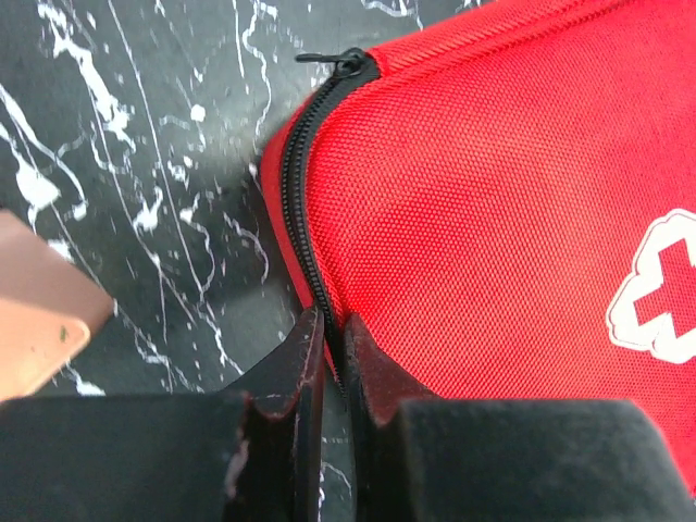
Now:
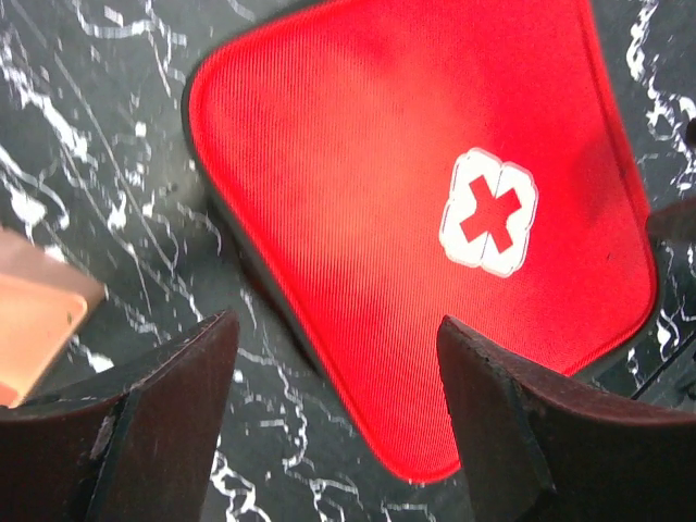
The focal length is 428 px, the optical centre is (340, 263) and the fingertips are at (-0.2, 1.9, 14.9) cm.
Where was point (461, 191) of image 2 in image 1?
[648, 263]
